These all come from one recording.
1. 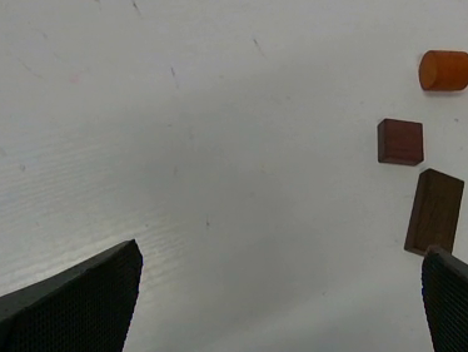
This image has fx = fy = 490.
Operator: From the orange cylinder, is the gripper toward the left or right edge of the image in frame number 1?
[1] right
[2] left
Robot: [2]
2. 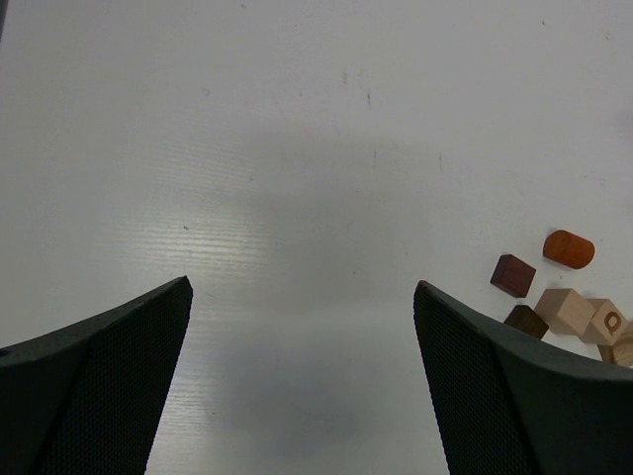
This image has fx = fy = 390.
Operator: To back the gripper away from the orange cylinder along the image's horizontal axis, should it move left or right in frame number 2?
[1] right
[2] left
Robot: [2]
